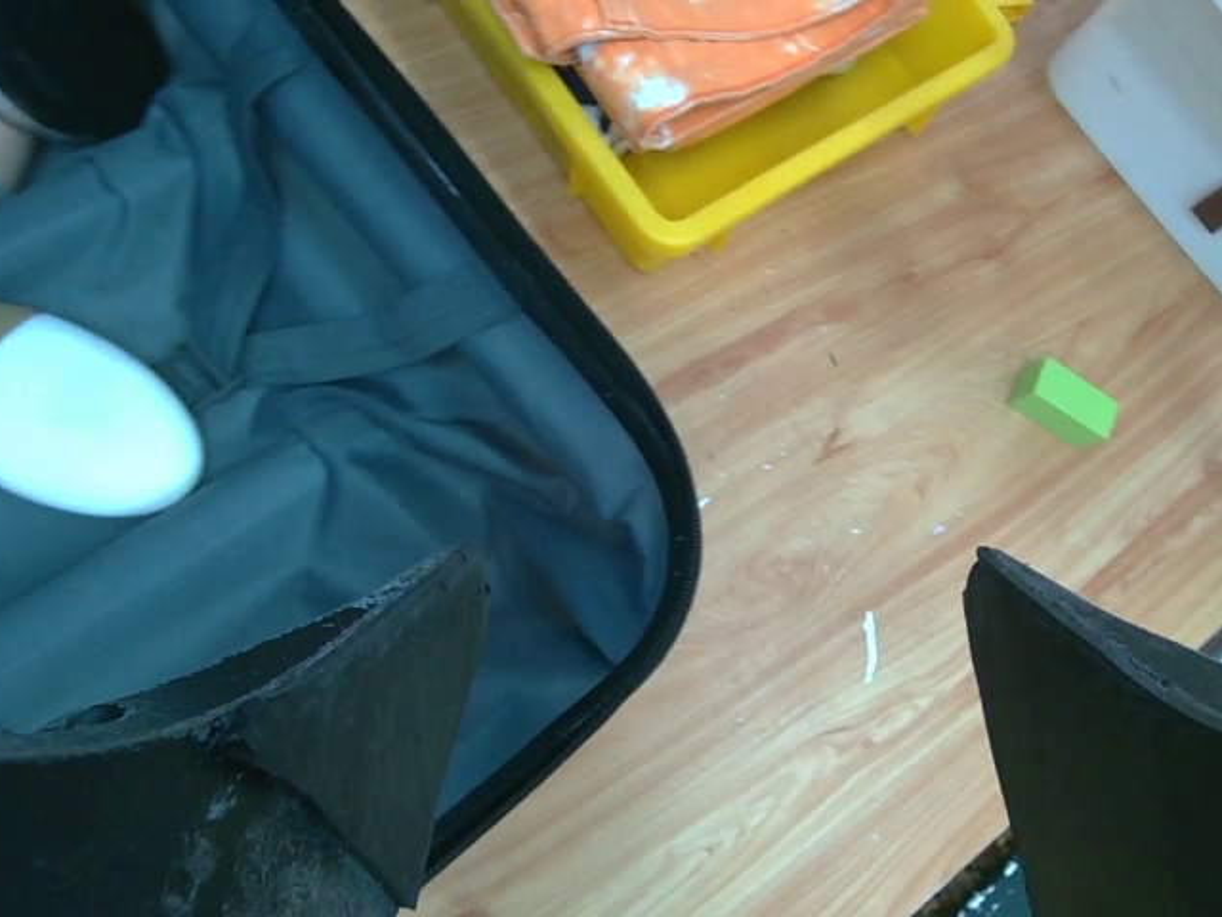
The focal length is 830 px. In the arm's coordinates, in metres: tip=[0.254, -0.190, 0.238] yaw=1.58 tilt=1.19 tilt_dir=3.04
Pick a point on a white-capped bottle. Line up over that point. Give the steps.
White-capped bottle: pixel (54, 409)
Going straight down, the gripper lands at: (623, 625)
Offset right in the image: about -0.201 m
Offset up in the image: about 0.074 m
Image right, in the arm's axes = (cos(yaw), sin(yaw)) = (cos(1.58), sin(1.58)) = (-0.009, 1.000)
Image up, in the arm's axes = (-sin(yaw), cos(yaw)) = (-1.000, -0.009)
Move = offset right * image right + offset up * image up = -0.201 * (-0.009, 1.000) + 0.074 * (-1.000, -0.009) = (-0.072, -0.202) m
New position = tip + move = (0.254, -0.190) + (-0.072, -0.202) = (0.182, -0.392) m
Length of the move = sqrt((-0.072)^2 + (-0.202)^2) = 0.214 m
Lined up already (within 0.02 m)? 0.214 >= 0.02, so no
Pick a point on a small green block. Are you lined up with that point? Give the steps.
Small green block: pixel (1060, 402)
Going straight down, the gripper lands at: (623, 625)
Offset right in the image: about 0.235 m
Offset up in the image: about 0.130 m
Image right, in the arm's axes = (cos(yaw), sin(yaw)) = (cos(1.58), sin(1.58)) = (-0.009, 1.000)
Image up, in the arm's axes = (-sin(yaw), cos(yaw)) = (-1.000, -0.009)
Move = offset right * image right + offset up * image up = 0.235 * (-0.009, 1.000) + 0.130 * (-1.000, -0.009) = (-0.132, 0.234) m
New position = tip + move = (0.254, -0.190) + (-0.132, 0.234) = (0.122, 0.044) m
Length of the move = sqrt((-0.132)^2 + 0.234^2) = 0.269 m
Lined up (within 0.02 m)? 0.269 >= 0.02, so no
